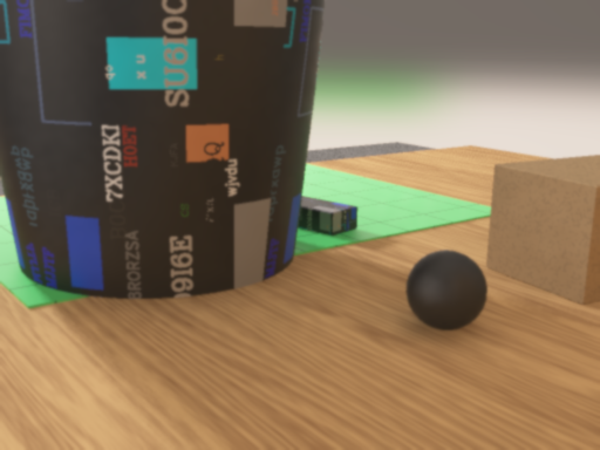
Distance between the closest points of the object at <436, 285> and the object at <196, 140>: 91 mm
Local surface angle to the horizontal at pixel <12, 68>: 85°
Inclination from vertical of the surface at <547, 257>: 0°
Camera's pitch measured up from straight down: 76°
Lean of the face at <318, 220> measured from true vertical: 0°
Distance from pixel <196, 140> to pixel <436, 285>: 140 mm
